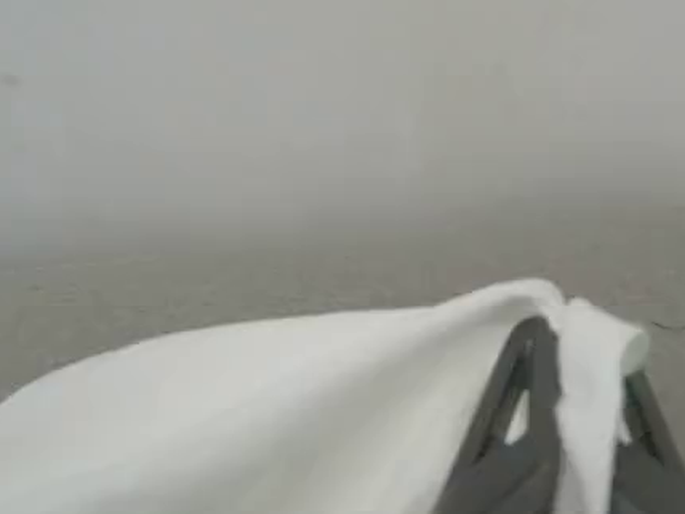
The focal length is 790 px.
Camera-to-surface at x=445, y=104 range? I need it in millimetres. Roughly is fine.
around 470 millimetres
Estimate how far from the lens the surface at x=44, y=156 is. I need it in millimetres. Roughly is fine.
around 525 millimetres
What's the distance to the surface at x=533, y=120 from the camera position? I need it in millimetres. Roughly is fine.
around 473 millimetres
From where this photo was taken, how far away is the surface at x=248, y=127? I need it in millimetres. Roughly is fine.
around 494 millimetres
For this image, determine the depth of the surface at x=32, y=279. I need it in millimetres. Roughly is fine.
around 434 millimetres
Please tell me the depth of the surface at x=167, y=228 as seen from the camera. I need it in millimetres. Roughly is fine.
around 562 millimetres
What is the distance between the camera and the surface at x=556, y=64? I need it in millimetres. Roughly is fine.
around 440 millimetres
